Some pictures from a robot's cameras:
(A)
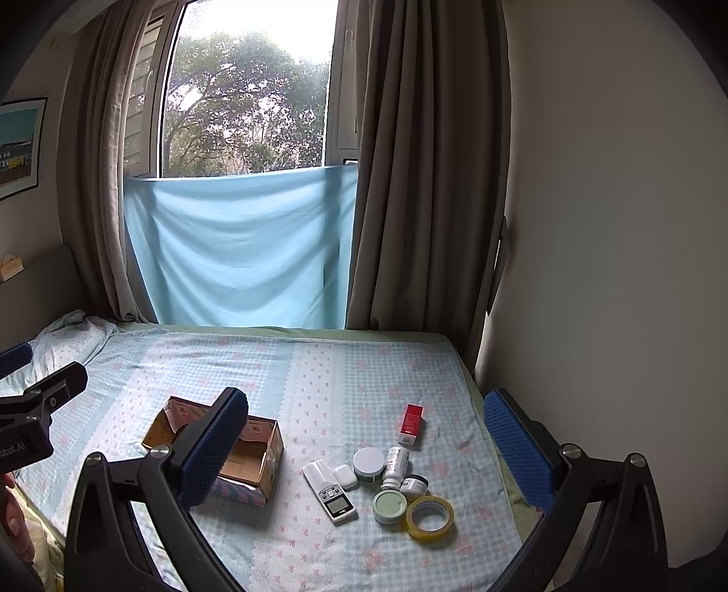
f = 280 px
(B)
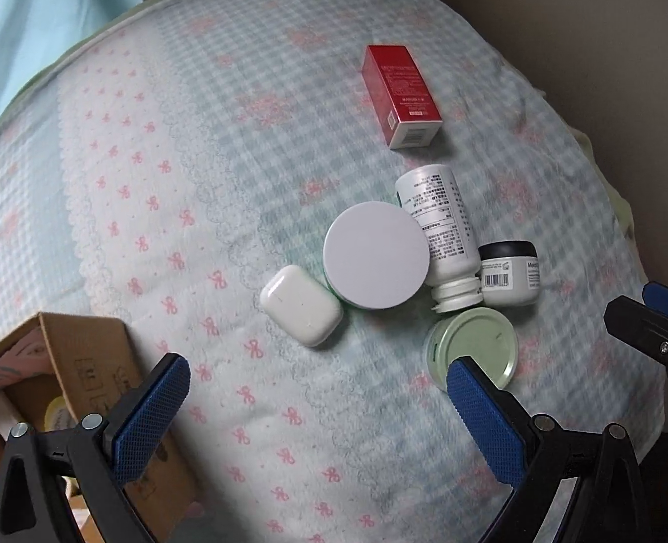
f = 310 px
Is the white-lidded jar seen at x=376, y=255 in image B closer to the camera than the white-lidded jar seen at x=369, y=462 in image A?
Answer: Yes
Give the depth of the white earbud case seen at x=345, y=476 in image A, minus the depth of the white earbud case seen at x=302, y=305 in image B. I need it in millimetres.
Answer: 329
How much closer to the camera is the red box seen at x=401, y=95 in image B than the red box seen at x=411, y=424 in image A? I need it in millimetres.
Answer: 430
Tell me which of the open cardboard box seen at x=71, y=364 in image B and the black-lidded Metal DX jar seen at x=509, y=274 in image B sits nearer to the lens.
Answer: open cardboard box
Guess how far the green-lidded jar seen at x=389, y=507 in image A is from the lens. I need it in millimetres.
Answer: 461
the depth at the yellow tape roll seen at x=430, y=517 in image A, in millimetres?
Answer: 458
